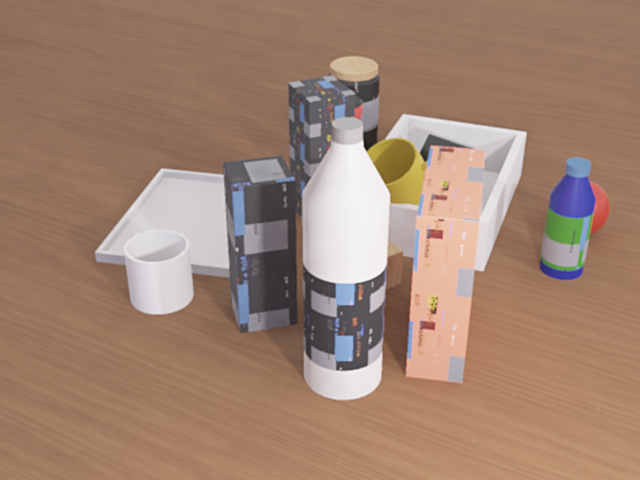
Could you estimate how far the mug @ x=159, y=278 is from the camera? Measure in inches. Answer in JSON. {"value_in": 43.6}
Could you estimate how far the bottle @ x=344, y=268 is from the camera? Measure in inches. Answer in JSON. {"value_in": 35.8}
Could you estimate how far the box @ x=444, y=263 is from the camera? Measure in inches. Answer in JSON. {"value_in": 37.2}
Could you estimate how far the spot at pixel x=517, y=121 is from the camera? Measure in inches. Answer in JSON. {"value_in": 64.6}
